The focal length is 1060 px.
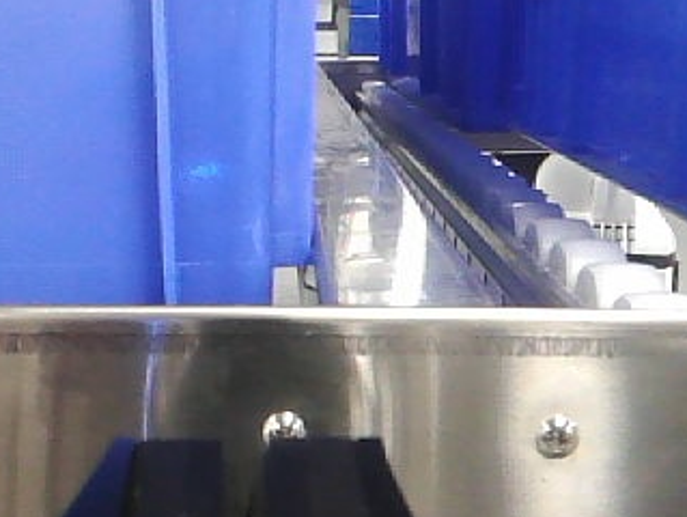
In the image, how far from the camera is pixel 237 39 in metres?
0.247

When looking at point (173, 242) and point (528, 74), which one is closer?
point (173, 242)

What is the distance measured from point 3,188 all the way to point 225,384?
0.070 metres

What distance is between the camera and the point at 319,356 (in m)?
0.244

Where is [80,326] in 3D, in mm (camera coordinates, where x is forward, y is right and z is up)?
(239, -60, -16)

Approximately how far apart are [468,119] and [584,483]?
1.580 ft

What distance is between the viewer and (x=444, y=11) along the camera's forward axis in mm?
757

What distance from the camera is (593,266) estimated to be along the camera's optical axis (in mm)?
392

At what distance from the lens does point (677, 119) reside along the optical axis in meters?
0.440

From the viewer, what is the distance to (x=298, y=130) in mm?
272

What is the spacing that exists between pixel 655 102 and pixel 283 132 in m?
0.248

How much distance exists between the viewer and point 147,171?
250mm

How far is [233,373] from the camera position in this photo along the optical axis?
24.4 centimetres

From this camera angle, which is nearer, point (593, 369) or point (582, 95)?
point (593, 369)

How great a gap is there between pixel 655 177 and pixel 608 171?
46 millimetres

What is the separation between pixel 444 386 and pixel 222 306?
5.4 cm

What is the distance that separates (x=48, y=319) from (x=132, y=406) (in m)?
0.027

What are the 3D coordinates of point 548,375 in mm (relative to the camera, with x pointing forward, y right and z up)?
(242, 44, -26)

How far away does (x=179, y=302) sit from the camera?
25.9 cm

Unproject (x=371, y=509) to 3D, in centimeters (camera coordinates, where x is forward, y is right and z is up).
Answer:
(9.8, 0.2, -2.3)
